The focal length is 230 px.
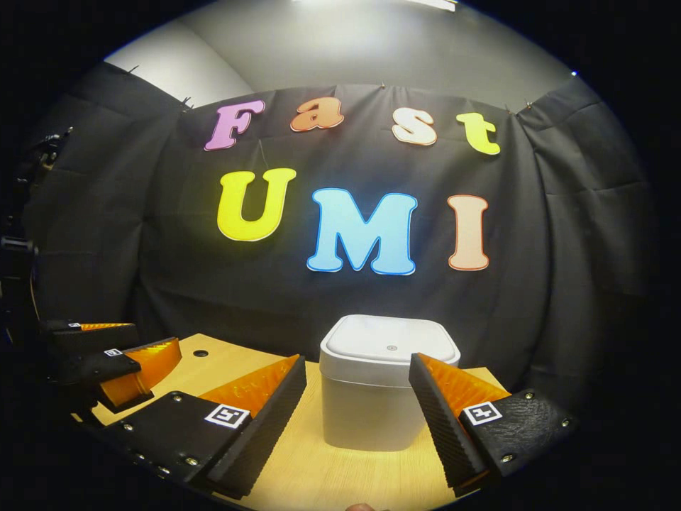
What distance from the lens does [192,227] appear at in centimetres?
70.8

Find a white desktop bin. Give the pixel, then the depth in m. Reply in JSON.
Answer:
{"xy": [388, 387], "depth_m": 0.228}

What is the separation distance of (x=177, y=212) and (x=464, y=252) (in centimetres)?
108.0

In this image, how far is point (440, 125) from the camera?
724 mm

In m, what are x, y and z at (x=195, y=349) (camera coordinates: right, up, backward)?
(-0.497, -0.348, -0.579)

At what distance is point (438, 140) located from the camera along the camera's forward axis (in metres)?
0.714

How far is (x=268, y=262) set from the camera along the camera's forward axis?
70.7 centimetres

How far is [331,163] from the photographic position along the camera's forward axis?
0.727m

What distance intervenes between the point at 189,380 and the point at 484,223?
3.507 feet

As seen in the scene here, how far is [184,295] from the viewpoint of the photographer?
28.03 inches

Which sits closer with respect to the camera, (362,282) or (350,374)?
(350,374)

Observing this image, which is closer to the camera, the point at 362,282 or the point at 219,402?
the point at 219,402

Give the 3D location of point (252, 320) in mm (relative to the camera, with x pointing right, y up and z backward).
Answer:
(-303, -248, -703)

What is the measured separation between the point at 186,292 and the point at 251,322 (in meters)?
0.308

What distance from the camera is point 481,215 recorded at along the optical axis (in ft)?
2.192

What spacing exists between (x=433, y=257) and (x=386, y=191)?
0.290 metres

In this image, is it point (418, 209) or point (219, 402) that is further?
point (418, 209)

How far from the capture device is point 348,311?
69.2 cm
